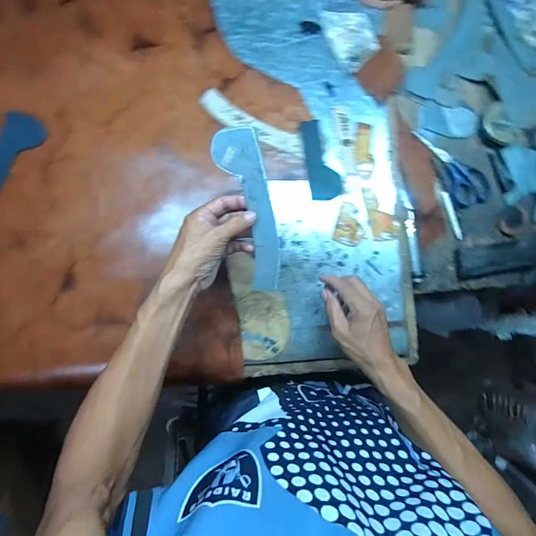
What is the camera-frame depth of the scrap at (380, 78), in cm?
55.4
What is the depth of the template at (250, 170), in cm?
40.4
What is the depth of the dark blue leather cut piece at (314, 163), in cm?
53.4
